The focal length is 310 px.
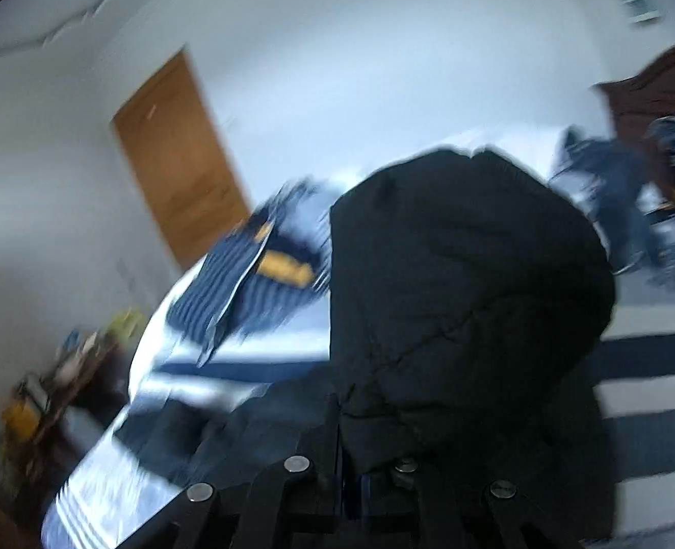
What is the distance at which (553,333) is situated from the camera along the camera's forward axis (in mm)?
79

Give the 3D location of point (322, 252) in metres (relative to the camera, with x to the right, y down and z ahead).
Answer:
(-0.043, -0.066, 0.940)

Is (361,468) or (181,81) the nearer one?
(361,468)

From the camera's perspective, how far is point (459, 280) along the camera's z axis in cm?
8.5

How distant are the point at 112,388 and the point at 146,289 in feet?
3.139

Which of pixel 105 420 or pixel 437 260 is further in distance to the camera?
pixel 105 420

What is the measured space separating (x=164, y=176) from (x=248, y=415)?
2284 millimetres

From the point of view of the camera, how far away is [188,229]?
7.617ft

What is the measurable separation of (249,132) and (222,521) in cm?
210.7

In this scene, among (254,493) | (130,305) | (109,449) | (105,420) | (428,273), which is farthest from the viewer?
(130,305)

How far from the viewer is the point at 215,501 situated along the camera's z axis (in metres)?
0.056

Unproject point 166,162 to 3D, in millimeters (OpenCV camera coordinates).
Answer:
(-1310, -911, 2072)

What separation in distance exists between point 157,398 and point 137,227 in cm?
198.1

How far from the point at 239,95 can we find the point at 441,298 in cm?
212.3

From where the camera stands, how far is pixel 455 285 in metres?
0.085

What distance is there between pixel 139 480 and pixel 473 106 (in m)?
2.027

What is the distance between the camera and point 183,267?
2529mm

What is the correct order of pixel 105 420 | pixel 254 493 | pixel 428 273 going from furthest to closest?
1. pixel 105 420
2. pixel 428 273
3. pixel 254 493

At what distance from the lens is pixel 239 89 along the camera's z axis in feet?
5.602

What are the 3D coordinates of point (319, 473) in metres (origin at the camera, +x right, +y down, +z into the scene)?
(-0.005, 0.052, 0.071)

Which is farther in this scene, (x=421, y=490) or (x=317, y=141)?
(x=317, y=141)

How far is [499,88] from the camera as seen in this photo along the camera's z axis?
1332mm

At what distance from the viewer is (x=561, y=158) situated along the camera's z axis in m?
0.609
